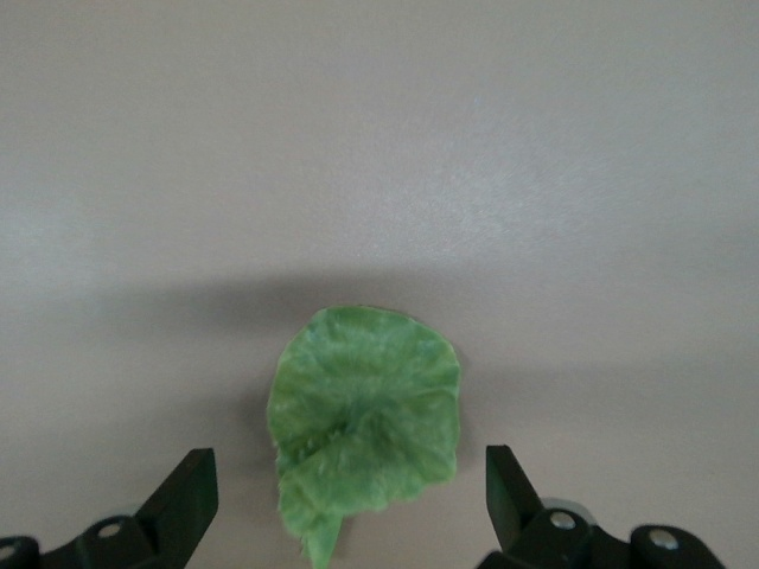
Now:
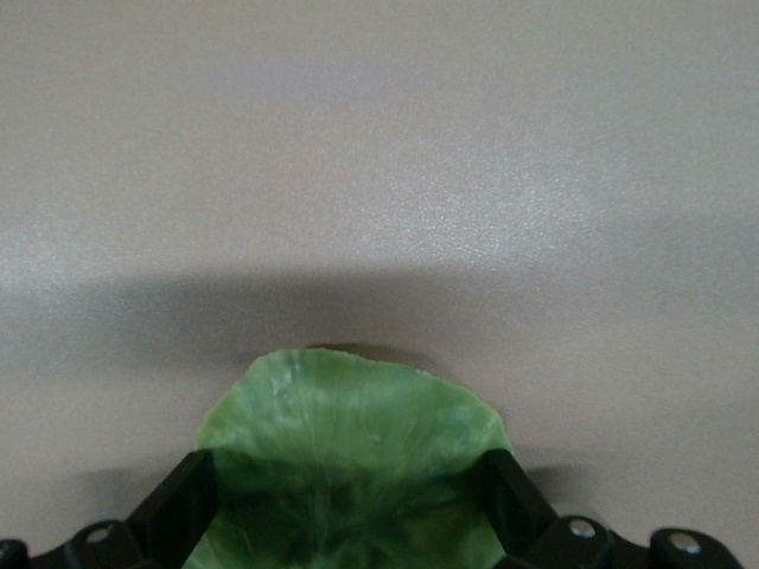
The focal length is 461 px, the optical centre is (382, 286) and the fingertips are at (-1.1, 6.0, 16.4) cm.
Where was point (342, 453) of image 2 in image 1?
[364, 359]
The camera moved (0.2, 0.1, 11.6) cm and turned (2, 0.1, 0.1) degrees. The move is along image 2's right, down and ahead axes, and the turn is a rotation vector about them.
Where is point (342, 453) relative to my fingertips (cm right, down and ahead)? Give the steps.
Match in image 1: (364, 359)
Lens distortion: small
With the camera's turn undone = (364, 359) rotated by (-2, -0.1, -0.1) degrees = (363, 376)
Disparity in y = 376 - 453 = -77 px
Pixels from centre = 376 - 286 = 90 px
Depth = (focal length * move down - pixels from centre * move ahead) / disparity = (461 * 0.1 - 90 * 11.6) / (-77) = (46.1 - 1044) / (-77) = -997.9 / (-77) = 13.0 cm
Right of the camera = (x - centre x) * depth / focal length = (342 - 382) * 13.0 / 461 = -1.1 cm
Down from the camera = (y - centre y) * depth / focal length = (453 - 286) * 13.0 / 461 = 4.7 cm
Offset = (right, down, depth) - fingertips = (-1.1, 4.7, 13.0) - (-1.1, 6.0, 16.4) = (0.0, -1.3, -3.4) cm
If I closed now, would that point be between the fingertips? maybe
